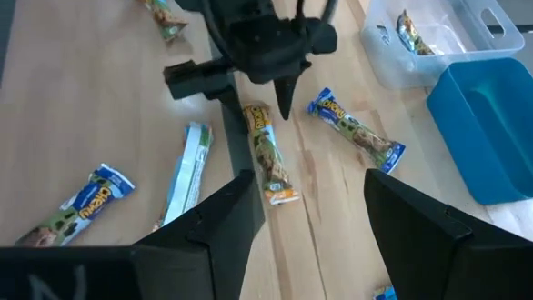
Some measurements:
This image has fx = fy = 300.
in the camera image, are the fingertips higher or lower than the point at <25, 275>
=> higher
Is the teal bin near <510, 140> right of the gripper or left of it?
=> right
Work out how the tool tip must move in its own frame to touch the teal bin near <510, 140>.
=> right by 0.311 metres, down by 0.101 metres and forward by 0.301 metres
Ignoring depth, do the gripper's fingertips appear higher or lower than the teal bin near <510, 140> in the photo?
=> lower
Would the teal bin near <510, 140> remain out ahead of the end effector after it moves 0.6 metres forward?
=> nope
